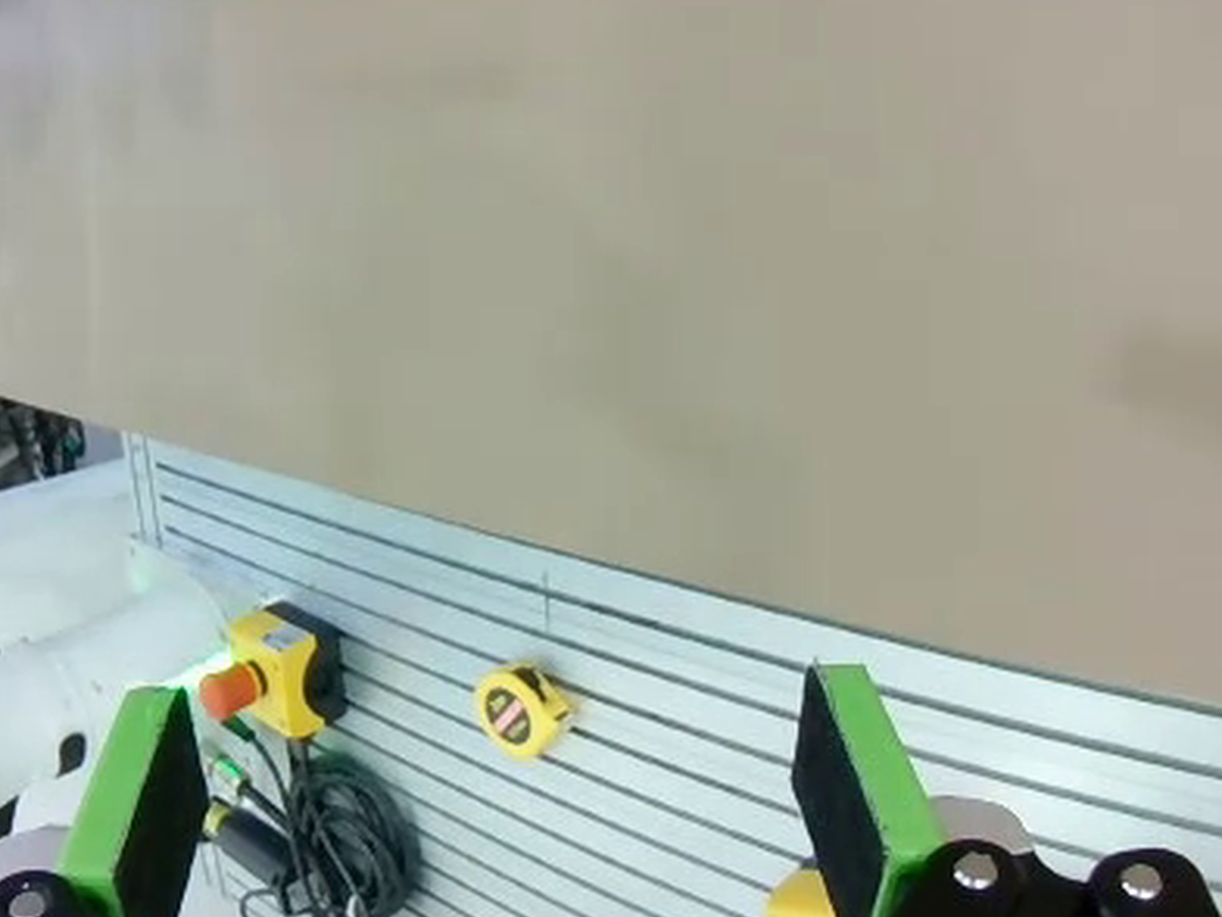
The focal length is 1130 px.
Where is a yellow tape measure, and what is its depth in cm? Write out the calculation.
Position in the image: (525, 712)
Endpoints: (487, 676), (553, 742)
Span in pixels = sqrt((553 - 487)**2 + (742 - 676)**2) = 93 px
Actual span ~ 5.9 cm
Distance = focal length * actual span / span in pixels = 1130 * 5.9 / 93 = 71.7 cm
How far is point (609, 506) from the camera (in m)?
0.442
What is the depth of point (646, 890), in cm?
66.9
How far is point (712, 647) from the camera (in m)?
0.596
